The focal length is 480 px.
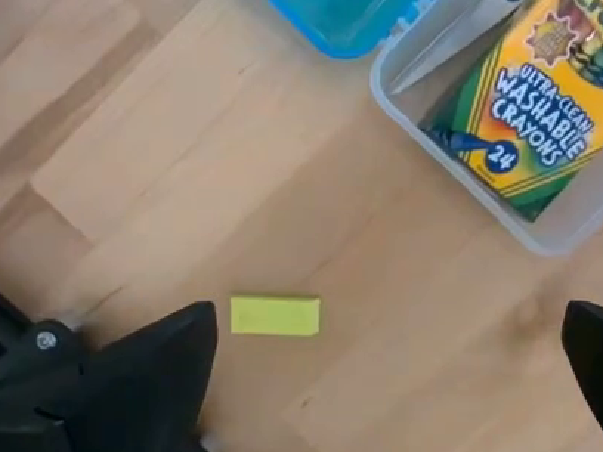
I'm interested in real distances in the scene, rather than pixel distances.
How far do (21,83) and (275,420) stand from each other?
0.762 ft

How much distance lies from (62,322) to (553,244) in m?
0.272

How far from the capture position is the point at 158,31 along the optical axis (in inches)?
10.01

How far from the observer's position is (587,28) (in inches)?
8.09

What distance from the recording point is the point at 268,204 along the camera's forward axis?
267 millimetres

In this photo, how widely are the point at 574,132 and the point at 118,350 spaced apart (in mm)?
217

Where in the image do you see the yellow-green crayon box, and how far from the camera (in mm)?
[549, 92], 213 mm

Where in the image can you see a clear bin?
(575, 225)

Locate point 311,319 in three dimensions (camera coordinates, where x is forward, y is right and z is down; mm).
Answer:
(274, 6, 54)

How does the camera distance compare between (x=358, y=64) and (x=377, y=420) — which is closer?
(x=358, y=64)

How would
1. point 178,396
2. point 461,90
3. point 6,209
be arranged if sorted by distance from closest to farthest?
point 178,396 < point 461,90 < point 6,209

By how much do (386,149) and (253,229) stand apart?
0.085 m

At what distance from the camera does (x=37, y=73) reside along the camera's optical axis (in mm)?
260

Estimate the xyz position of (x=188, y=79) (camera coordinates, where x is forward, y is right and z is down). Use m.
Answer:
(0.258, -0.058, -0.076)

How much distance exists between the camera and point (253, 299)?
0.272 m

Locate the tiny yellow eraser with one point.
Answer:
(275, 316)

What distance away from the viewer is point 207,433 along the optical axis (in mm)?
291

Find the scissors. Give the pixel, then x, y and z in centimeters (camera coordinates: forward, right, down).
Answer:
[450,40], at (24.1, 7.6, -9.4)

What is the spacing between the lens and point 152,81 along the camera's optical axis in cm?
25.9

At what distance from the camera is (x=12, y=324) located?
0.270 meters

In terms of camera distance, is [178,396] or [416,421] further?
[416,421]
